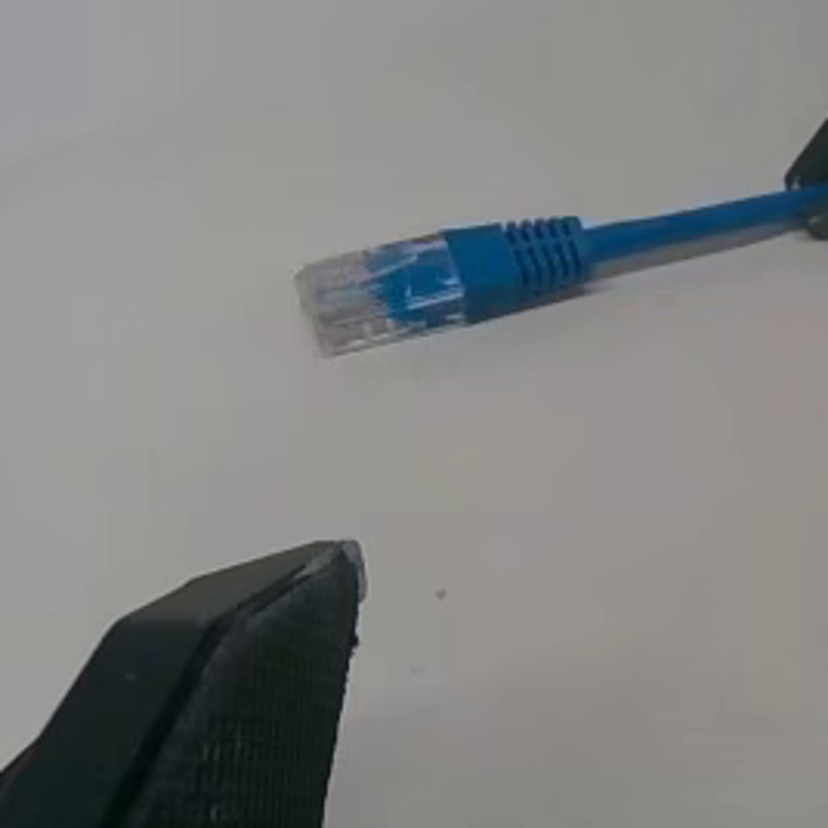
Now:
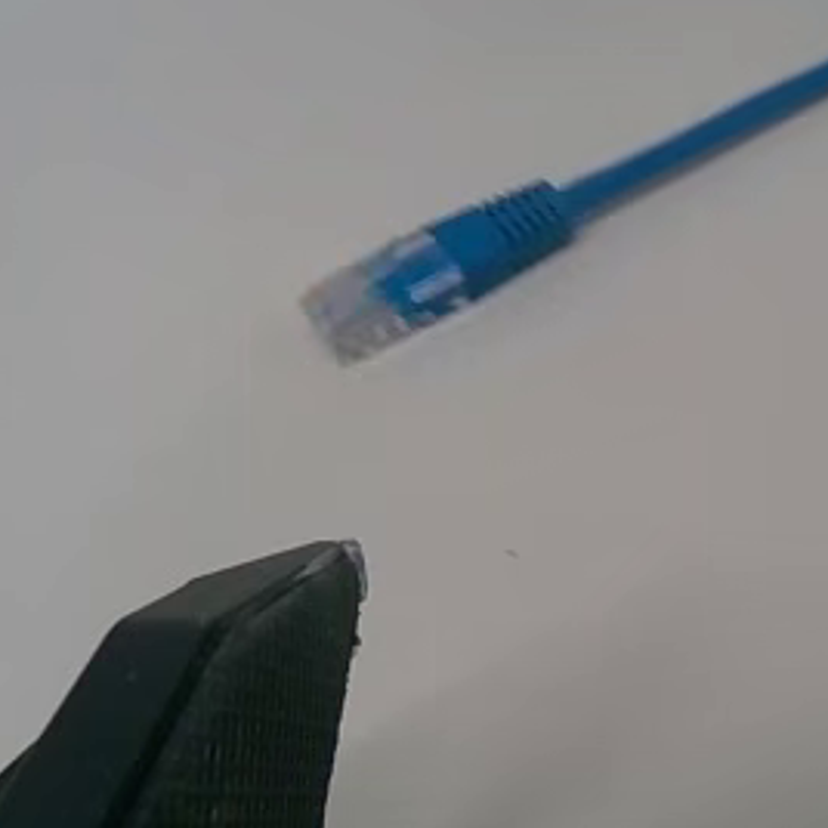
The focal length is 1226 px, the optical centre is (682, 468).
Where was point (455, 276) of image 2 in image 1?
[457, 291]
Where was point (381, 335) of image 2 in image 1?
[368, 333]
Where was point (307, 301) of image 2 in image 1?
[299, 280]
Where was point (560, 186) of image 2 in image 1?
[588, 227]
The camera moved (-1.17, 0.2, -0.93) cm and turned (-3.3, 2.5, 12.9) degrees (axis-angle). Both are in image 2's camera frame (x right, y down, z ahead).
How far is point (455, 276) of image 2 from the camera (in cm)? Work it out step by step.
In image 1: (457, 291)
Lens distortion: small
With the camera's turn undone = (457, 291) rotated by (3.3, -2.5, -12.9) degrees = (357, 279)
Disparity in x = 357 - 455 = -98 px
Pixels from centre = 357 - 682 = -325 px
Depth = (focal length · move right - pixels from centre · move ahead) / disparity = (1226 · (-1.17) - (-325) · (-0.93)) / (-98) = (-1434.42 - 302.25) / (-98) = -1736.67 / (-98) = 17.7 cm
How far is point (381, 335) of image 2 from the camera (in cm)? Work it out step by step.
In image 1: (368, 333)
Lens distortion: small
With the camera's turn undone = (368, 333) rotated by (3.3, -2.5, -12.9) degrees = (278, 341)
Disparity in x = 278 - 381 = -103 px
Pixels from centre = 278 - 682 = -404 px
Depth = (focal length · move right - pixels from centre · move ahead) / disparity = (1226 · (-1.17) - (-404) · (-0.93)) / (-103) = (-1434.42 - 375.72) / (-103) = -1810.14 / (-103) = 17.6 cm
